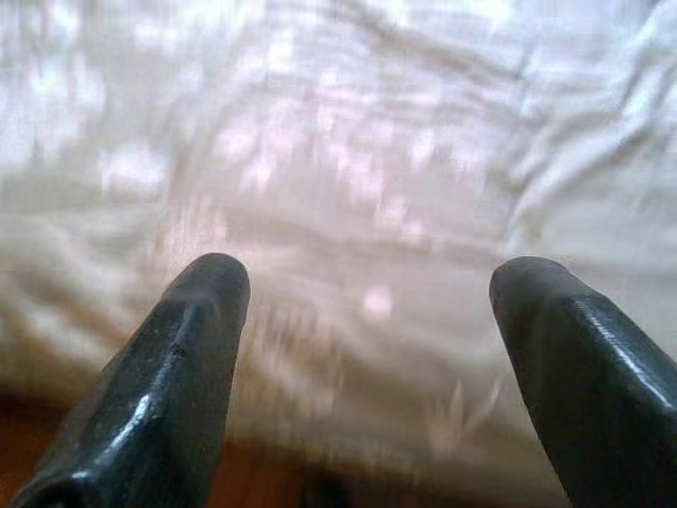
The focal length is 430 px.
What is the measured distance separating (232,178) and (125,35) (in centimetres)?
19.0

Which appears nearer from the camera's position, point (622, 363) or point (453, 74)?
point (622, 363)

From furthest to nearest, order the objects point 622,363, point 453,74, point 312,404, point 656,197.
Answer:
point 453,74 > point 656,197 > point 312,404 > point 622,363

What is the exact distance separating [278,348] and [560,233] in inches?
9.37

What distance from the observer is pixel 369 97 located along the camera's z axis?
1.258 feet

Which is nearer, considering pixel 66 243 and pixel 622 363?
pixel 622 363

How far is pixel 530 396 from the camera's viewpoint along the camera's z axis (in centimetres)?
8.6

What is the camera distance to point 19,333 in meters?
0.31

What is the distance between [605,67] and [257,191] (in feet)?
1.21

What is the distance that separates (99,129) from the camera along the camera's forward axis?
351 mm

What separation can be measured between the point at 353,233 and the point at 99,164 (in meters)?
0.21

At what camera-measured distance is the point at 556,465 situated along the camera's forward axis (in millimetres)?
77

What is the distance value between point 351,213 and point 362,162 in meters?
0.05

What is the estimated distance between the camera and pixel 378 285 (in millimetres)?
310

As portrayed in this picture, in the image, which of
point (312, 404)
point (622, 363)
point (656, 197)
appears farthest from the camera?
point (656, 197)

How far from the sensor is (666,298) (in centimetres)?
31.4

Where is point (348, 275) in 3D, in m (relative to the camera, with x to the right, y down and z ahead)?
(0.009, 0.015, 0.312)

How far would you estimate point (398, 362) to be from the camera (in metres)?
0.29

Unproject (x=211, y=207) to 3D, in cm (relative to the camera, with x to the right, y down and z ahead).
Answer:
(-9.7, -3.7, 32.9)

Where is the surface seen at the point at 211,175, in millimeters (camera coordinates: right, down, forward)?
(-101, -65, 341)

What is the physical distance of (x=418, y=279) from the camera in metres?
0.31

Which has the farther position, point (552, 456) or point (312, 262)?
point (312, 262)

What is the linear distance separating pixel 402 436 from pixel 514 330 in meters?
0.24
